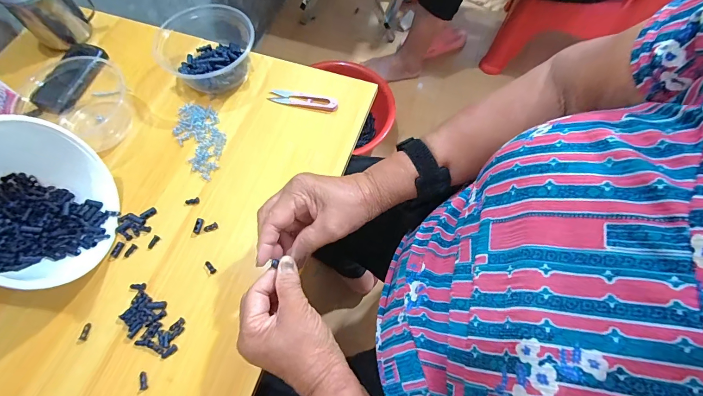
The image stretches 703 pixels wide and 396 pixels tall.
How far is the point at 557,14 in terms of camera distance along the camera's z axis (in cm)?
92.4

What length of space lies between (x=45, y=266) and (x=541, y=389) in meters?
0.485

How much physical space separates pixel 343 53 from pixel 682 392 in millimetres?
1190

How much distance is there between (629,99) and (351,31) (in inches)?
43.57

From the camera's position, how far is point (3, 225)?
14.88 inches

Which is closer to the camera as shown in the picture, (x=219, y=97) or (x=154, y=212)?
(x=154, y=212)

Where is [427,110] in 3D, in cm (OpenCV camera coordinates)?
(25.7, -29.6, 112.1)

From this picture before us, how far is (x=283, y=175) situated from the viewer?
0.444 meters

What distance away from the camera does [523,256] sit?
0.614ft

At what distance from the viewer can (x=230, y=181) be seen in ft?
1.436

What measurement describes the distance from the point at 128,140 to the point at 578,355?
533 mm

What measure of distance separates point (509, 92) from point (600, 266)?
20.2 cm

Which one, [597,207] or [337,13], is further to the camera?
[337,13]

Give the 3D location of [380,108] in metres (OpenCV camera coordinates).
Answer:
(0.091, -0.276, 1.023)

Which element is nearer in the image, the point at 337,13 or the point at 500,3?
the point at 337,13

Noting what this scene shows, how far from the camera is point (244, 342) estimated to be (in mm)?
289

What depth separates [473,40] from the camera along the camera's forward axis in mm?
1179

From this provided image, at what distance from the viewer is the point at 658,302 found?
140 mm

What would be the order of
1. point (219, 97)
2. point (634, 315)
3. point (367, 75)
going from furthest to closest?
point (367, 75), point (219, 97), point (634, 315)

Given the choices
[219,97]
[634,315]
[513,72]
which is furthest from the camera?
[513,72]

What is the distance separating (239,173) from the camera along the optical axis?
17.45 inches

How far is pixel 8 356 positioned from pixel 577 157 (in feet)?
1.832

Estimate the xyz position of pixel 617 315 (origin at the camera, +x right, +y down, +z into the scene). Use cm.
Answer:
(12.1, 5.3, 15.1)
